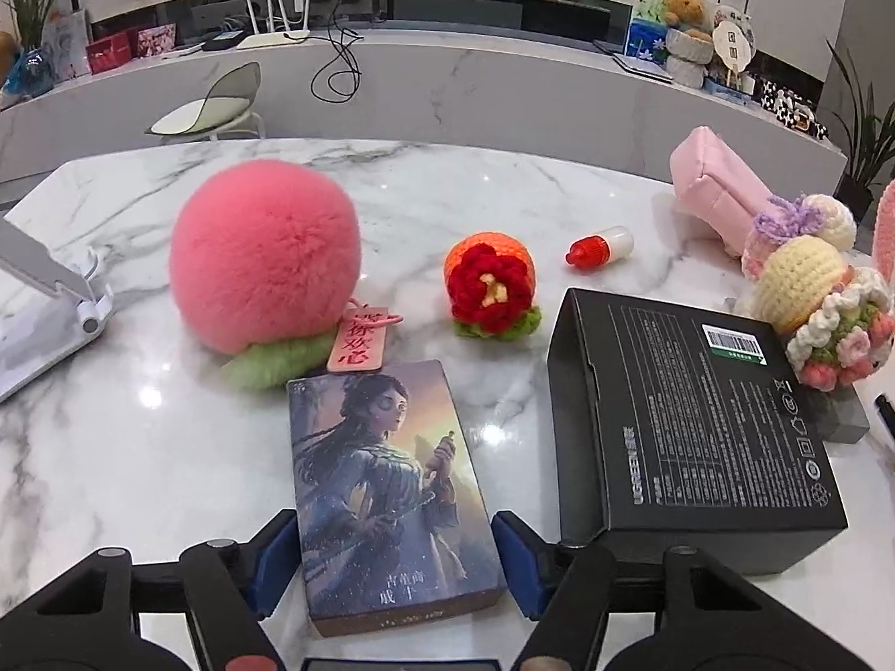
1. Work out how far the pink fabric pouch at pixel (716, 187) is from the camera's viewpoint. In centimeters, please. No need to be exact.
24
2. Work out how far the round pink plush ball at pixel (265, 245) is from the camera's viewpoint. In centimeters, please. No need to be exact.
17
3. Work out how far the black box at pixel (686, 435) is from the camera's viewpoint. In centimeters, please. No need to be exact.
15
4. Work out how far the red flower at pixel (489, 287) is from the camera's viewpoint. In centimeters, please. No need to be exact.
20
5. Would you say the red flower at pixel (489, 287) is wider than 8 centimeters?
No
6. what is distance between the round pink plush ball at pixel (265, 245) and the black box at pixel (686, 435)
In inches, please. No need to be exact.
6
